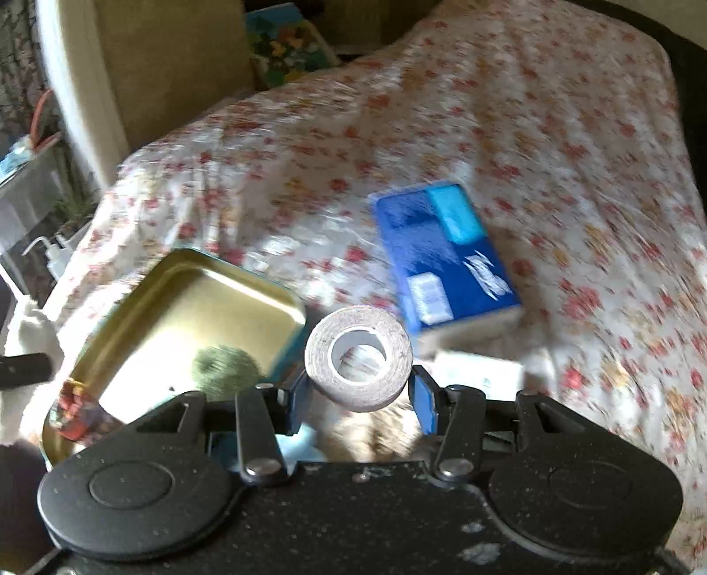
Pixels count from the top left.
**Question:** How far into the scene is the point at (462, 343), counting from the camera, in millimetres? No need to be exact.
**Answer:** 273 millimetres.

**Question:** How far into the scene is the point at (119, 121), counting from the camera, in millimetres? No need to be exact.
**Answer:** 381 millimetres.

**Question:** How far into the scene is the point at (562, 383), counting from the camera, in millimetres? No need to be exact.
**Answer:** 244 millimetres.

**Question:** How far into the scene is the point at (550, 68), counting from the camera, in millimetres? No need to be exact.
**Answer:** 534 millimetres.

**Question:** How far into the scene is the point at (386, 379), counting from the camera, in millimetres? No need to be exact.
**Answer:** 122 millimetres.

